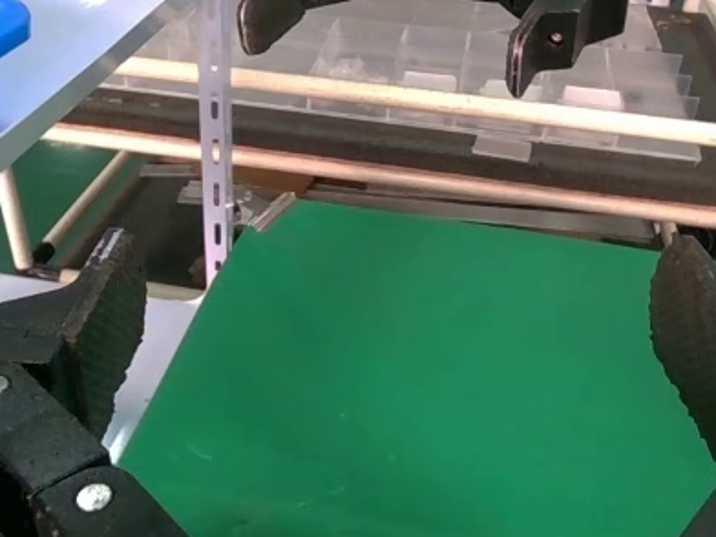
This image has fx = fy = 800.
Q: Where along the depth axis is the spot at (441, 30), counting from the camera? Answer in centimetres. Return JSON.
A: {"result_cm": 116.3}
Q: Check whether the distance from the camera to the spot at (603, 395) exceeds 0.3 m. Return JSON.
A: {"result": true}
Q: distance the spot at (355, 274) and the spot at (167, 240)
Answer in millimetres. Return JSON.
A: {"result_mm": 664}
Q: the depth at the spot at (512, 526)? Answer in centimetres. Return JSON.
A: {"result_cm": 55.2}
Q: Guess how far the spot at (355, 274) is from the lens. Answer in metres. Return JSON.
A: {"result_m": 0.756}
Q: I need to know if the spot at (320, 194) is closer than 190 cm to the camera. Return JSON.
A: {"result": true}
